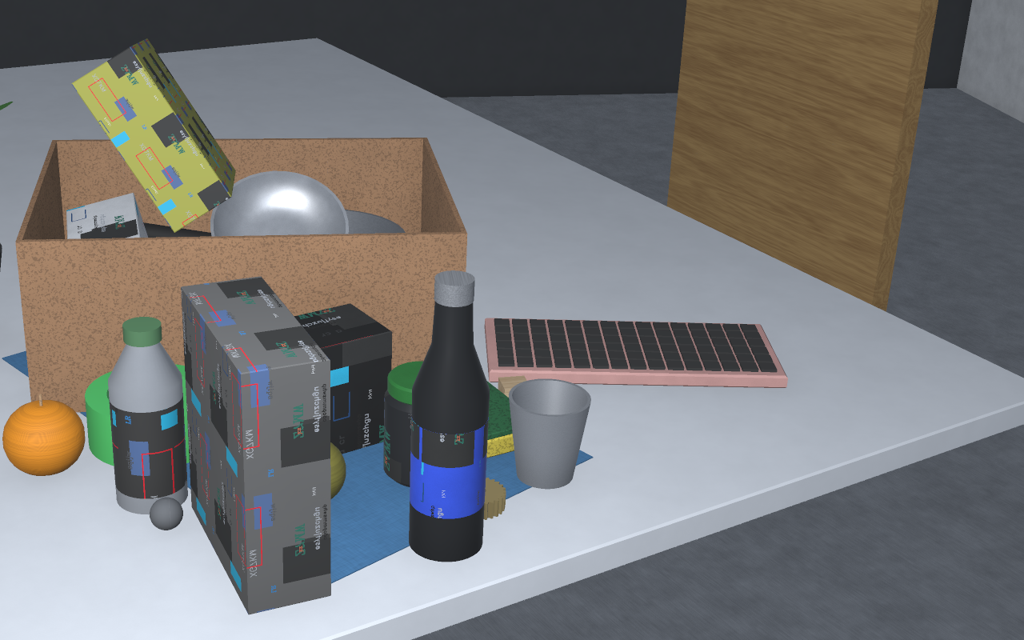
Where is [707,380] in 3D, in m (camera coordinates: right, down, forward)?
(0.196, 0.061, 1.451)

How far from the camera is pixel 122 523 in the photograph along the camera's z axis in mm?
1175

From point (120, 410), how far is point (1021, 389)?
2.950 feet

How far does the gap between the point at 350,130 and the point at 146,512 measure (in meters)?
1.10

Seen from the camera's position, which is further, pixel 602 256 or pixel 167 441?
pixel 602 256

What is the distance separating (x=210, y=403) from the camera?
1.08m

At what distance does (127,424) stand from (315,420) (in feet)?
0.69

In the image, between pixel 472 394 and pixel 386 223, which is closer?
pixel 472 394

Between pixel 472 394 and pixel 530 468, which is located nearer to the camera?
pixel 472 394

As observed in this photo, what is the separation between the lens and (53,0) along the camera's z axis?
173.11 inches

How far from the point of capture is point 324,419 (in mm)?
1031

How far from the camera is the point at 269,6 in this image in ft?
14.95

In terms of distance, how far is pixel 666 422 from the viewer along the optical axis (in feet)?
4.53

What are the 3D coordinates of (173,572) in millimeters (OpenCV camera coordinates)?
(-262, 195, 1116)

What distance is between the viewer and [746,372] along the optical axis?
4.784ft

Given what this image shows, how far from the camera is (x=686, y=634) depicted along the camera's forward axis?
216.3 centimetres

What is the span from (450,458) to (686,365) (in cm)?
42.3
